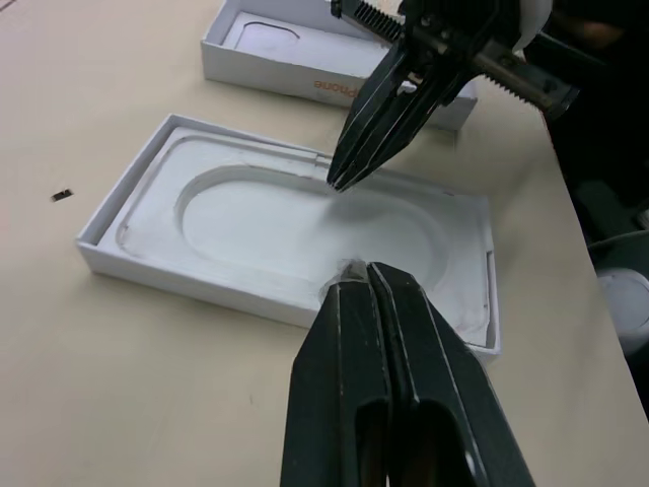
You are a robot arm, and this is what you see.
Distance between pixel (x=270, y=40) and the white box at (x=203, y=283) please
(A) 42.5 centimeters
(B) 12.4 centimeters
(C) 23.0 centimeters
C
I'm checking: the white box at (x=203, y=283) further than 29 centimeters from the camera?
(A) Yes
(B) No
B
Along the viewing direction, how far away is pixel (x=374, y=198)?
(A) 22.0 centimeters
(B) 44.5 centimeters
A
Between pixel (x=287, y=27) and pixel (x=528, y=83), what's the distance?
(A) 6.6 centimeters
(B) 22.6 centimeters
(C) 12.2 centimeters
B
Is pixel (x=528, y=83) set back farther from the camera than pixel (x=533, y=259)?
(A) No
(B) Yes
A
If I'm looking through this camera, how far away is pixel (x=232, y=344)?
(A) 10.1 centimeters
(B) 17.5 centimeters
B
